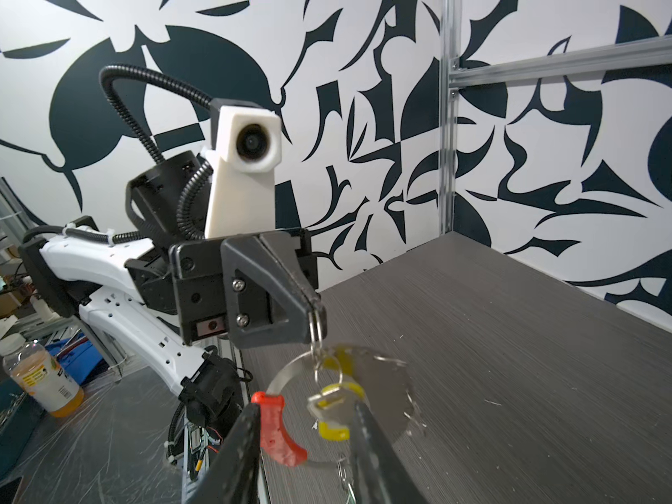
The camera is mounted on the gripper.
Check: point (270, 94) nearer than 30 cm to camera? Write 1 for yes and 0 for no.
0
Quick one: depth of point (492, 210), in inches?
~32.3 in
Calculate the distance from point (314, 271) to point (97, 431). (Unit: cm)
~64.8 cm
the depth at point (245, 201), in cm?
~18.6 cm
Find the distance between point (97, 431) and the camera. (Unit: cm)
~52.2 cm
